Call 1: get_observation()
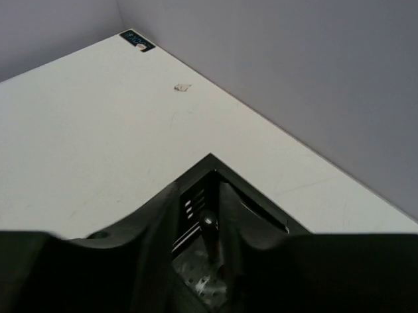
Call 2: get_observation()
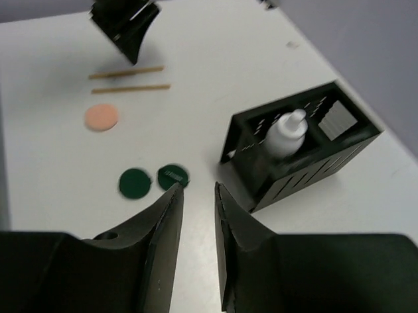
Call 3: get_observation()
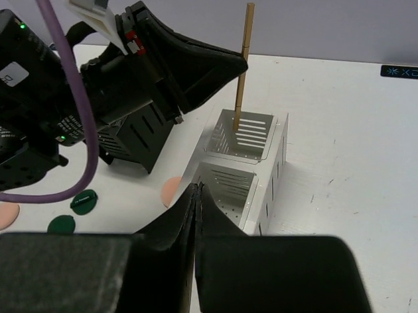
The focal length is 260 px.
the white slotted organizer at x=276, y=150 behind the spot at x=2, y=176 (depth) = 7.7cm
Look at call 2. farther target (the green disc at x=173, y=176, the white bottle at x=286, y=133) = the green disc
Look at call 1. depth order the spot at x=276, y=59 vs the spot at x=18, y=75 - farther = the spot at x=18, y=75
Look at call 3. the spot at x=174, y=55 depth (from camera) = 23.0cm
